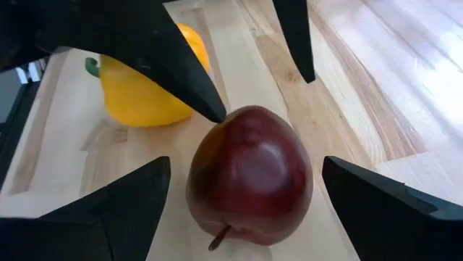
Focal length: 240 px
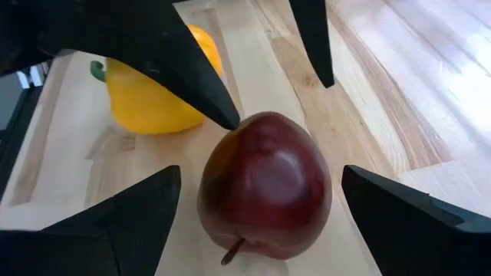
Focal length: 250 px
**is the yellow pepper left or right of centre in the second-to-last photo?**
left

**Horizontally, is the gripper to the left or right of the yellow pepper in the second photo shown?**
right

